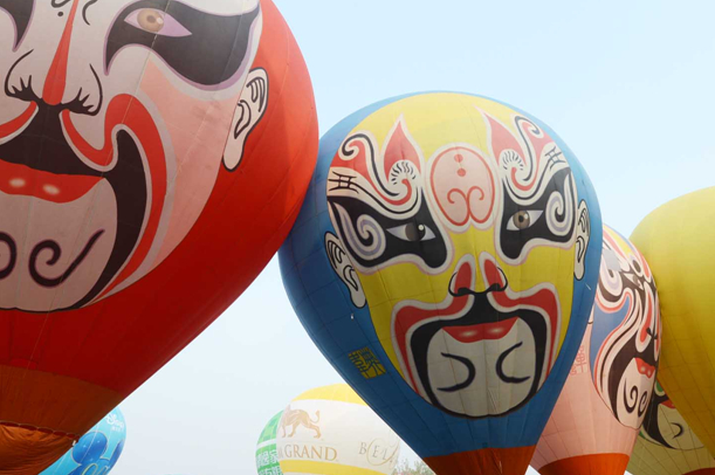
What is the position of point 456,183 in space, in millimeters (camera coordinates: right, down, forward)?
(1908, -1039, 11577)

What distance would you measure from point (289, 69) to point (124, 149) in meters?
3.25

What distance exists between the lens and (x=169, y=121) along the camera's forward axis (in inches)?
322

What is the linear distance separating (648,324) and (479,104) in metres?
7.75

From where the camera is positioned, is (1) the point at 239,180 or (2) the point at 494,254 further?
(2) the point at 494,254

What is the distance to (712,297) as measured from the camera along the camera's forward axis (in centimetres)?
1578

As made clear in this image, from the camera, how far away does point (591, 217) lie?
43.1ft

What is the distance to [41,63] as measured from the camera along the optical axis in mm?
7562

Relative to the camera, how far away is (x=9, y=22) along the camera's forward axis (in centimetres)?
759

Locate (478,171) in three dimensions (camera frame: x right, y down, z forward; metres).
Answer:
(2.33, -1.28, 11.70)

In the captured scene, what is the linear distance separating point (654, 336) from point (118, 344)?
13571 millimetres

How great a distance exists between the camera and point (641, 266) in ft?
54.3

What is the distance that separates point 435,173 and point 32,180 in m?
6.93

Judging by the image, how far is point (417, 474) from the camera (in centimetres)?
7637

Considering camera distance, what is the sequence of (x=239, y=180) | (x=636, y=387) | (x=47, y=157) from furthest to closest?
(x=636, y=387), (x=239, y=180), (x=47, y=157)

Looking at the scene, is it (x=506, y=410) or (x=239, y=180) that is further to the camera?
(x=506, y=410)

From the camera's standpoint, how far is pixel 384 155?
12.1 m

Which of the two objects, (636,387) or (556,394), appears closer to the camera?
(556,394)

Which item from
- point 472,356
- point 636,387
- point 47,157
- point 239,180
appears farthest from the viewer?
point 636,387

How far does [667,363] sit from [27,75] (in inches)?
651

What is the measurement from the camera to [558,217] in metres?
12.1

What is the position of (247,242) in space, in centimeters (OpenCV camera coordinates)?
(-175, 9, 961)

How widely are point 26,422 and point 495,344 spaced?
777cm
